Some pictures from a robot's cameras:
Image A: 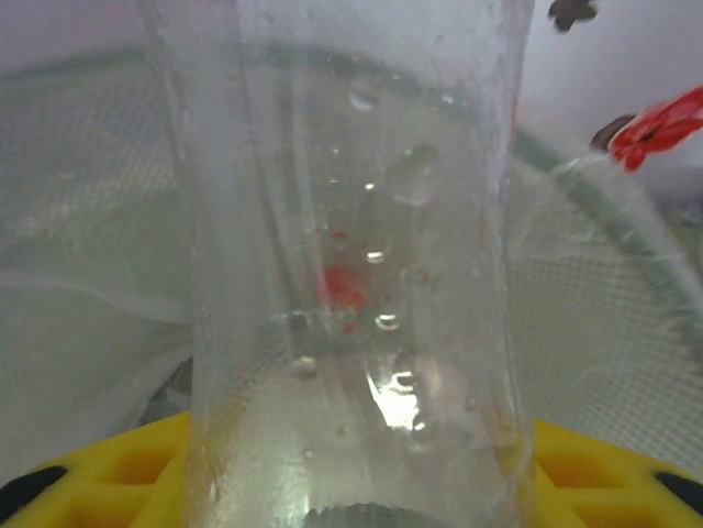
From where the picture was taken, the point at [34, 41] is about 29 cm away.
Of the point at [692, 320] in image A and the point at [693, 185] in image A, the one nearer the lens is the point at [692, 320] in image A.
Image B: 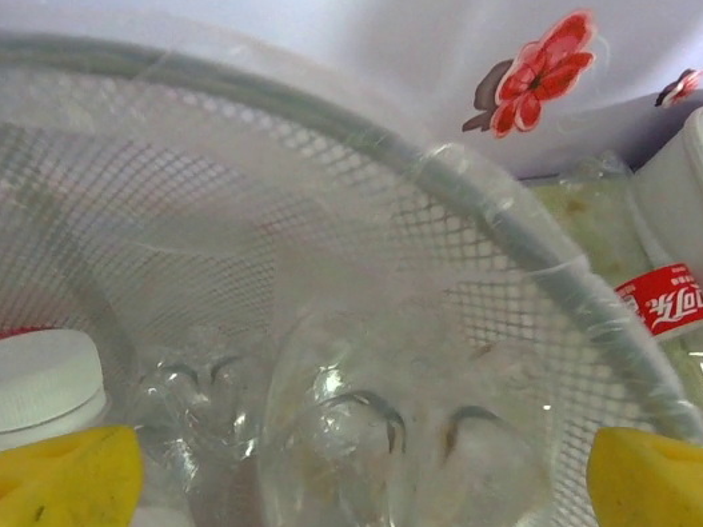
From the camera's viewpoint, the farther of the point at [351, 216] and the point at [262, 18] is the point at [262, 18].
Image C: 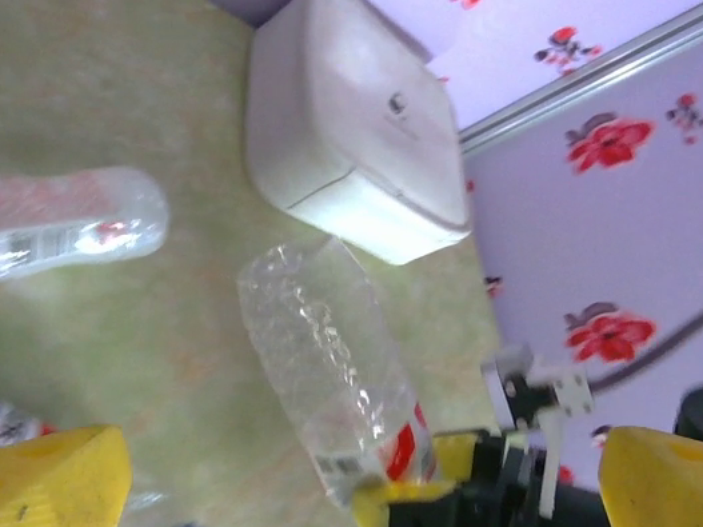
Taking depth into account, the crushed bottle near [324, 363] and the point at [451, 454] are 11 cm apart.
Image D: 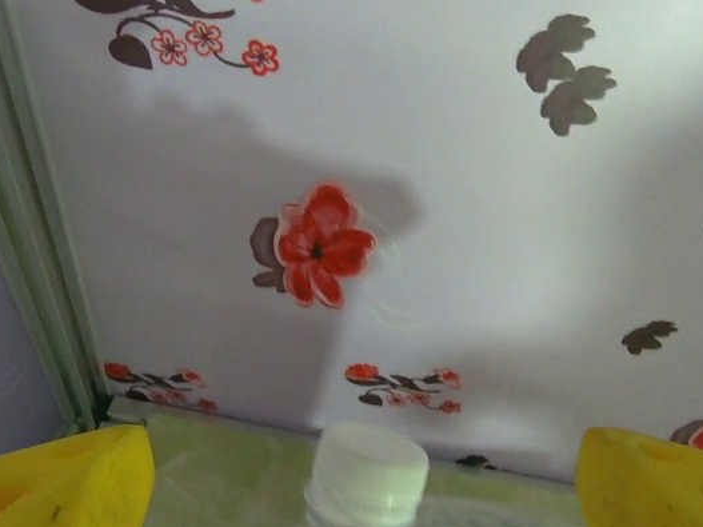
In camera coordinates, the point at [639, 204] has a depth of 33 cm.
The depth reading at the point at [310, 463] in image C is 42 cm.
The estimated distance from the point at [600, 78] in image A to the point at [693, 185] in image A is 22 cm.
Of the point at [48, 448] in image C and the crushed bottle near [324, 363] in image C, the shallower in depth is the point at [48, 448] in image C.
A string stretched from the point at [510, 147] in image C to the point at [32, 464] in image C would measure 86 cm.
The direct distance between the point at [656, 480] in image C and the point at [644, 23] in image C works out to 79 cm.
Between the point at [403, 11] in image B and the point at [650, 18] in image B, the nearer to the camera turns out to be the point at [403, 11] in image B.
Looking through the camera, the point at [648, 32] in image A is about 29 cm away.
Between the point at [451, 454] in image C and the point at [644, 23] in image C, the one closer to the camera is the point at [451, 454] in image C.
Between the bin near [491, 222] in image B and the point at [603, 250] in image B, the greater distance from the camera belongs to the point at [603, 250] in image B.
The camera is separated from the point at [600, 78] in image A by 32 cm.
